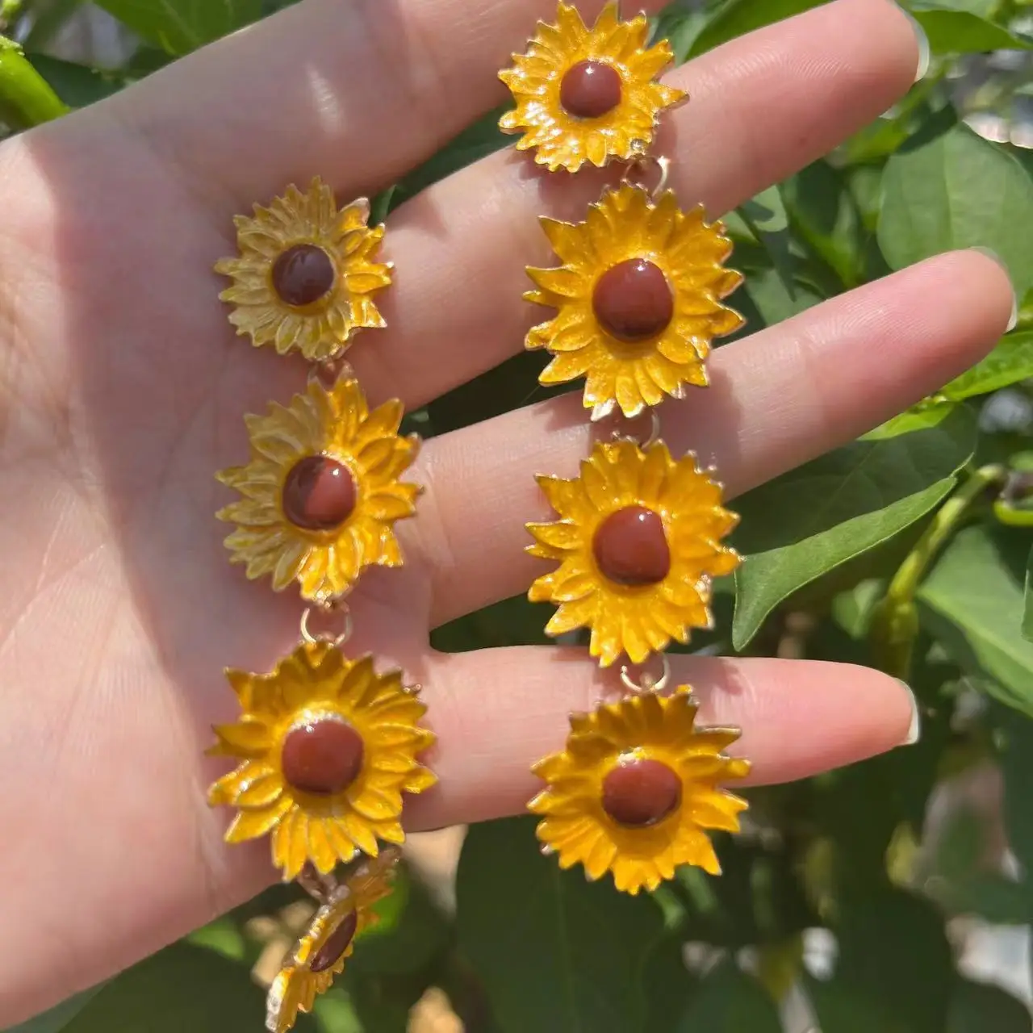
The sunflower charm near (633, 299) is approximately 1.9 centimetres in width.
